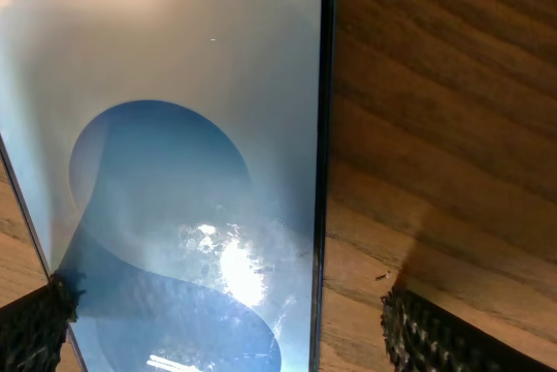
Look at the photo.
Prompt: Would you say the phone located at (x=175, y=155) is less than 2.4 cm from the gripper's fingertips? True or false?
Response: false

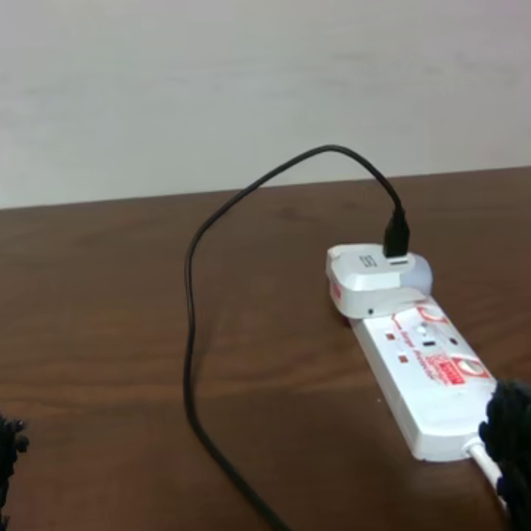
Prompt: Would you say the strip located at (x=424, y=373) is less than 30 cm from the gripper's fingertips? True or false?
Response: true

